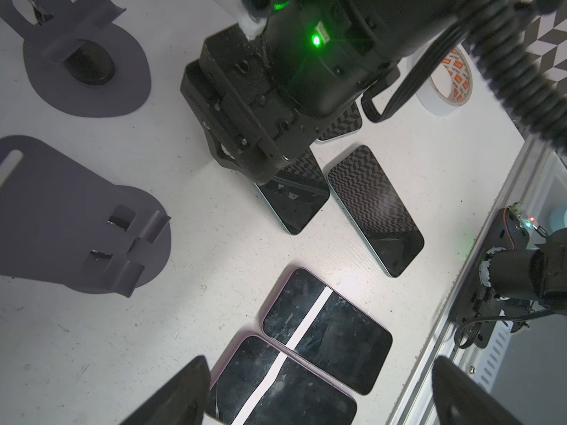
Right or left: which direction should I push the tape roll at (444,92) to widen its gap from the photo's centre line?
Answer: Right
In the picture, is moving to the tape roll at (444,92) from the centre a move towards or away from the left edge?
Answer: Away from
